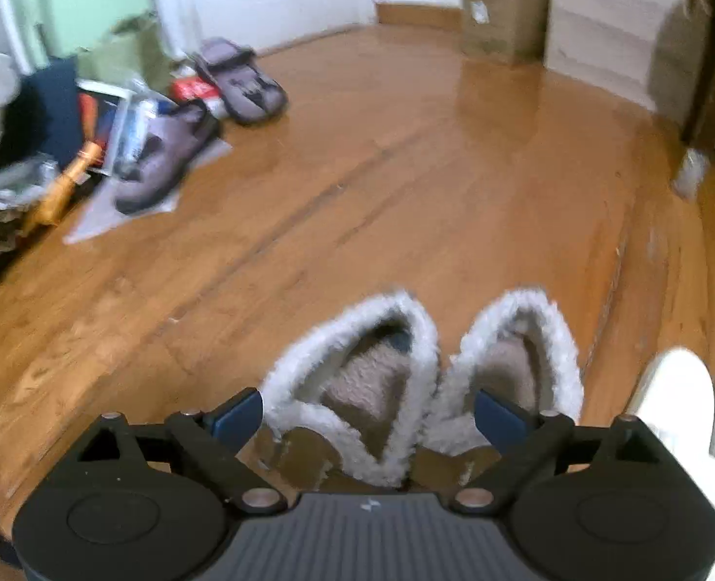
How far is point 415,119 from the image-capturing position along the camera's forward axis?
550mm

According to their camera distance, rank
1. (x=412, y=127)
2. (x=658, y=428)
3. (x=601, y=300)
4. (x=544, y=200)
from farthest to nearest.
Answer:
(x=412, y=127) → (x=544, y=200) → (x=601, y=300) → (x=658, y=428)

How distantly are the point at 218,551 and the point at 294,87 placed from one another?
2.758 ft

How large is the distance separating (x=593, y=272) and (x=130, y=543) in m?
0.40

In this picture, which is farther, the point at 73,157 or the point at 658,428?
the point at 73,157

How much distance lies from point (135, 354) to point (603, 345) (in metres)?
0.43

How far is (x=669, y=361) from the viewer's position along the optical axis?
226 mm

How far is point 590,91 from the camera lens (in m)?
0.70

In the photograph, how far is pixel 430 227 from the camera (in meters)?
0.37

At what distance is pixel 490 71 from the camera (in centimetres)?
75.8

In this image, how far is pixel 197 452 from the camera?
68 millimetres

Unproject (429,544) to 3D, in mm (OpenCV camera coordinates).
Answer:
(11, 38, 44)

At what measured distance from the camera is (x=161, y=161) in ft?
1.47

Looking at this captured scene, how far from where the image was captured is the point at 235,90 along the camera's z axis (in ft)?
1.74

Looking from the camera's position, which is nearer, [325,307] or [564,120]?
[325,307]

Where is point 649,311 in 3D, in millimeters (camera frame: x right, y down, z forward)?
(296, 17, 283)

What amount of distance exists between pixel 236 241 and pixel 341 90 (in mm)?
472

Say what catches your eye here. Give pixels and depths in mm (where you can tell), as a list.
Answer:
- cardboard box (502,12): 691 mm
- orange bottle (58,189)
